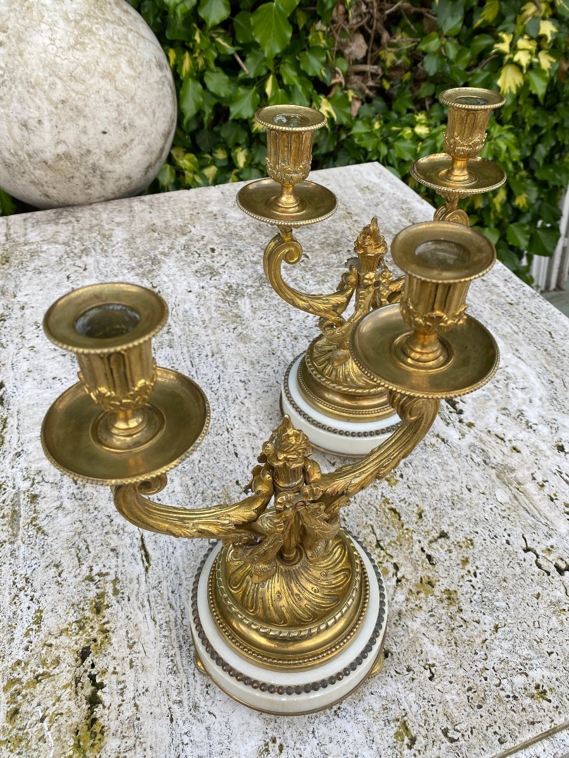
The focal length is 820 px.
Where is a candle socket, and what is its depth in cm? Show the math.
Pixel: (117, 388)
Edges: (101, 285), (133, 479)
Size in pixels = √((133 - 101)² + (479 - 285)²) = 197 px
Actual size ≈ 8.7 cm
Distance = focal length × actual size / size in pixels = 820 × 8.7 / 197 = 36.2 cm
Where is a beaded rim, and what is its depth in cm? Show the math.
Pixel: (308, 685)
Edges: (194, 643), (380, 635)
Size in pixels = √((380 - 194)² + (643 - 635)²) = 186 px
Actual size ≈ 11.0 cm
Distance = focal length × actual size / size in pixels = 820 × 11.0 / 186 = 48.5 cm
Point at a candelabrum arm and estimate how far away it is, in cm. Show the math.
Pixel: (195, 516)
Edges: (117, 510), (263, 510)
Size in pixels = 263 - 117 = 146 px
Actual size ≈ 7.5 cm
Distance = focal length × actual size / size in pixels = 820 × 7.5 / 146 = 42.1 cm
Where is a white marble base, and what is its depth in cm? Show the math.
Pixel: (289, 681)
Edges: (200, 657), (377, 655)
Size in pixels = √((377 - 200)² + (657 - 655)²) = 177 px
Actual size ≈ 10.5 cm
Distance = focal length × actual size / size in pixels = 820 × 10.5 / 177 = 48.6 cm
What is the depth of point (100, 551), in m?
0.568
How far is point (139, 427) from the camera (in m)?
0.378
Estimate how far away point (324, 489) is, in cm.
43.1
